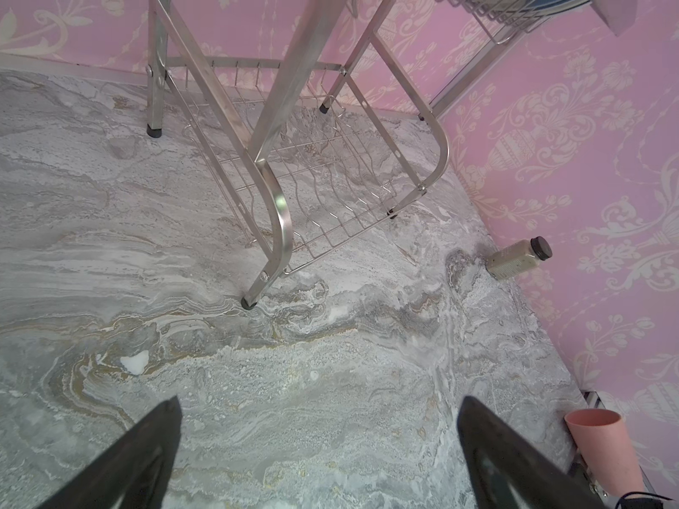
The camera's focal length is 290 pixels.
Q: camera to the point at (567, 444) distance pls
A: Somewhere near 54.1cm.
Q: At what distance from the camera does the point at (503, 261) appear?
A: Roughly 61.0cm from the viewpoint.
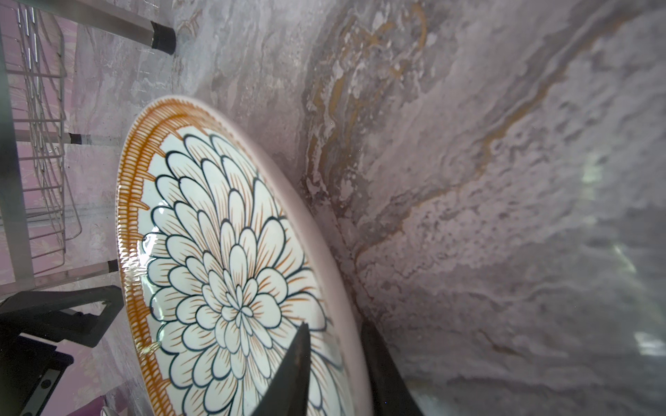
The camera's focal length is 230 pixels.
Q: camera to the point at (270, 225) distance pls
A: Somewhere near 11.8cm.
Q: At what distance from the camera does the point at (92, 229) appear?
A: Roughly 41.7cm from the viewpoint.
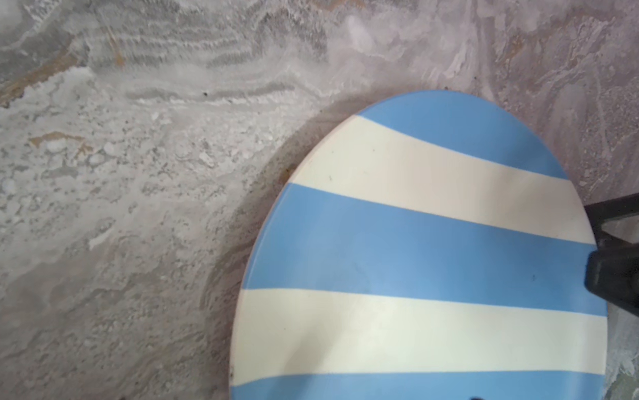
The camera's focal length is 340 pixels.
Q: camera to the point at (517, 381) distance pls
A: Somewhere near 16.7cm.
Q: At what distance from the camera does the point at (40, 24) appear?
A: Roughly 10.2cm from the viewpoint.
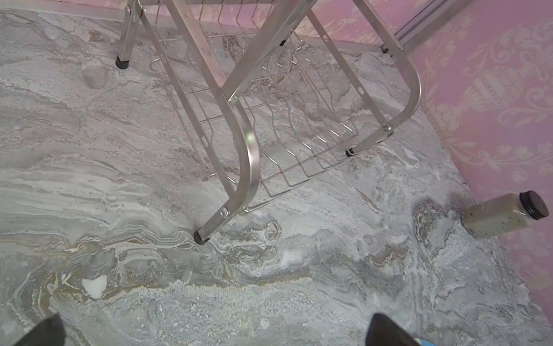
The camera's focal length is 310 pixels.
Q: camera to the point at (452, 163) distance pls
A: Somewhere near 74.2cm.
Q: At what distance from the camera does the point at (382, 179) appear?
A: Roughly 57.9cm from the viewpoint.
